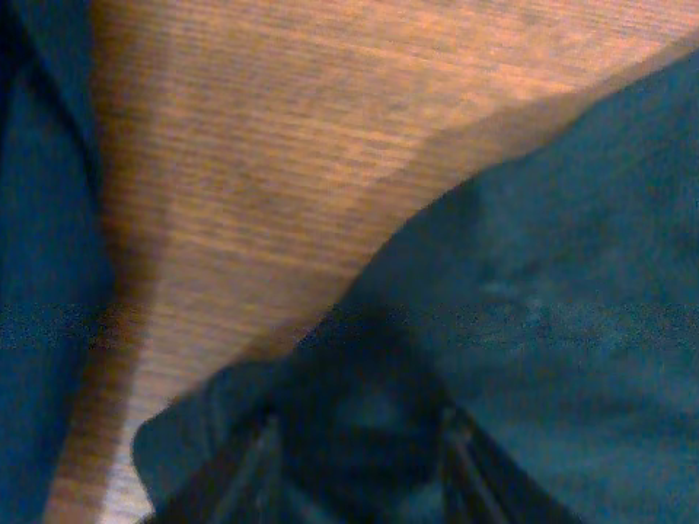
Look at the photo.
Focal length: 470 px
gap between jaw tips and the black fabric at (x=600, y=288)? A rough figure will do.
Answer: Close to 6 centimeters.
